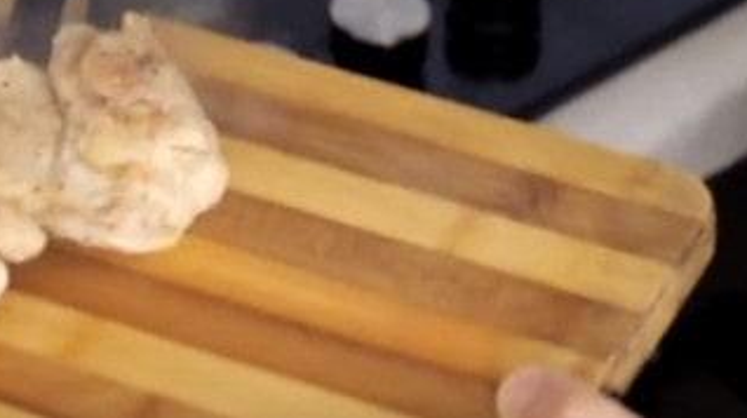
To grasp the cooked chicken piece at [130, 142], the gripper must open about 5 cm.
Relative to the camera, the cooked chicken piece at [130, 142] sits at a depth of 158 cm.
